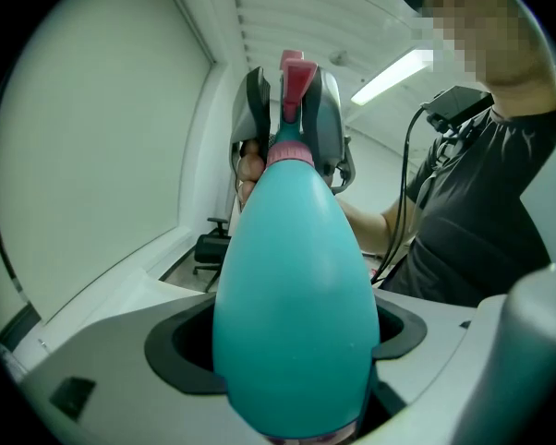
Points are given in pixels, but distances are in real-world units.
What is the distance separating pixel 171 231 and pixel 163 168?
2.501ft

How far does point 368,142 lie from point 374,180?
855 mm

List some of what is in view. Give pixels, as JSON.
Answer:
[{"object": "teal spray bottle", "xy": [297, 299]}]

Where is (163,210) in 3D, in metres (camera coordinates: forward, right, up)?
(1.352, -1.308, 0.139)

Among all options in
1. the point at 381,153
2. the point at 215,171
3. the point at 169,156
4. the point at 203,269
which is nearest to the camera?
the point at 169,156

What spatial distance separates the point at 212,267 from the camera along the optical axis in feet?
5.227

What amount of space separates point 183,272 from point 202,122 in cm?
183.8

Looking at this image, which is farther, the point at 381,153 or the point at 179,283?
the point at 381,153

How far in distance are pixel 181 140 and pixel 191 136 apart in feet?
0.496

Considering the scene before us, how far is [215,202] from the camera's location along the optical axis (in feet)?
7.906

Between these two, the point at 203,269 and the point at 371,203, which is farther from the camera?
the point at 371,203

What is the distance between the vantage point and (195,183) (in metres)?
1.596

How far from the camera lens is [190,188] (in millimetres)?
1610

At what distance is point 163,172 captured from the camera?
122.6 centimetres

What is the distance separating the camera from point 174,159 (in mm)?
1323

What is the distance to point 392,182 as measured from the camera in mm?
2638

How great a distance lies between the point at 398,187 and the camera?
2.667 m

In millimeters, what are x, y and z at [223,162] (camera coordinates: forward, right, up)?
(2284, -961, 1046)
